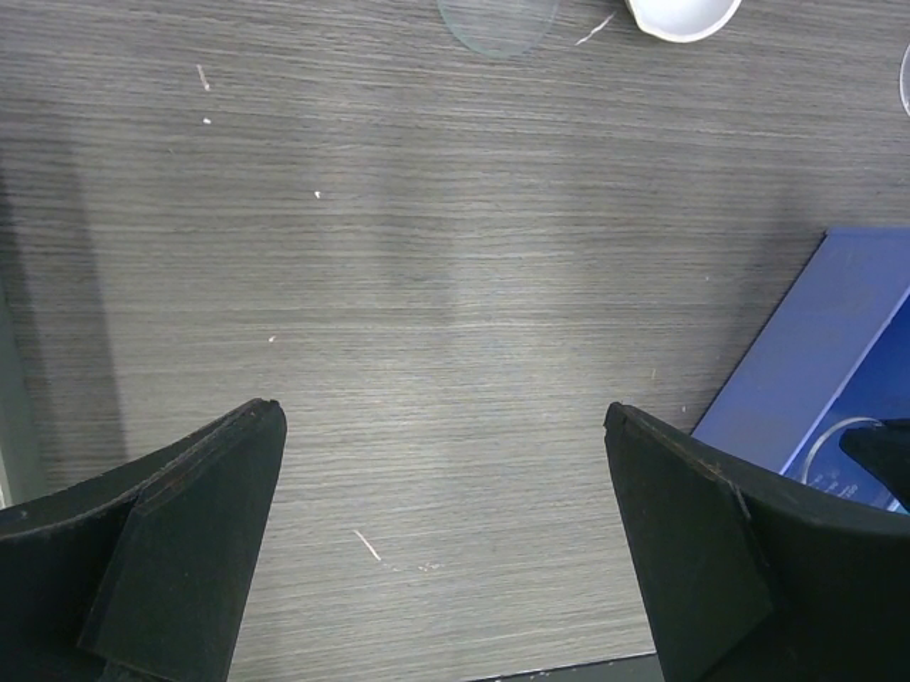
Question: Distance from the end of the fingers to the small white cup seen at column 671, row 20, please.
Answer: 23.5 cm.

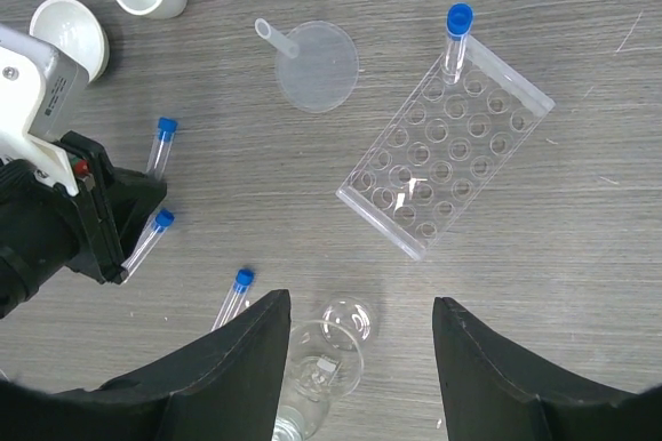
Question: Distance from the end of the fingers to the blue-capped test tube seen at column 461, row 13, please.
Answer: 16.5 cm.

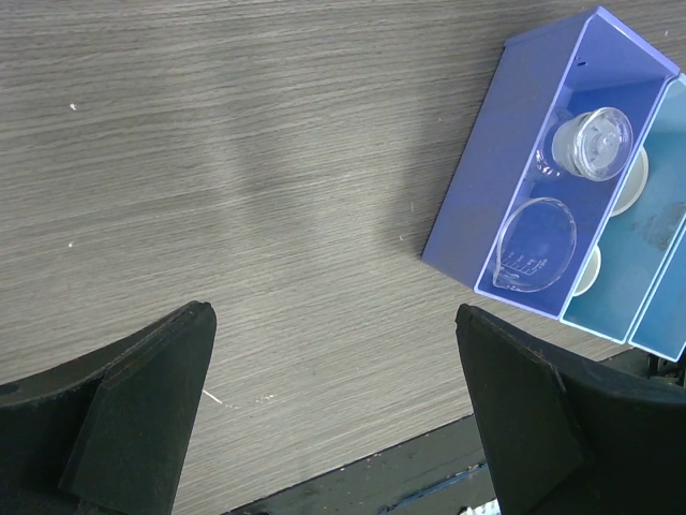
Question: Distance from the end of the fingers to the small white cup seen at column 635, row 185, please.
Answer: 29.3 cm.

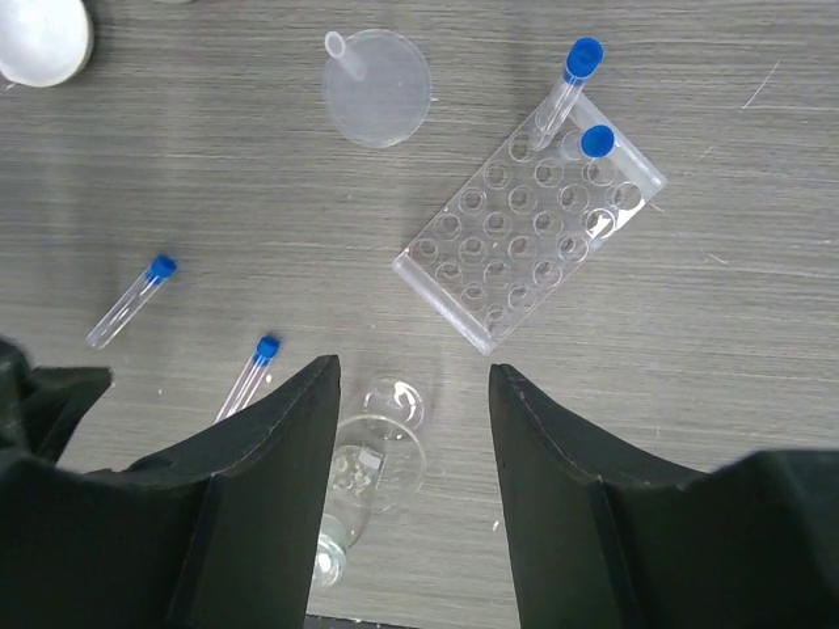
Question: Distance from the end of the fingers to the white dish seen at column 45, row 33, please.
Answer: 31.2 cm.

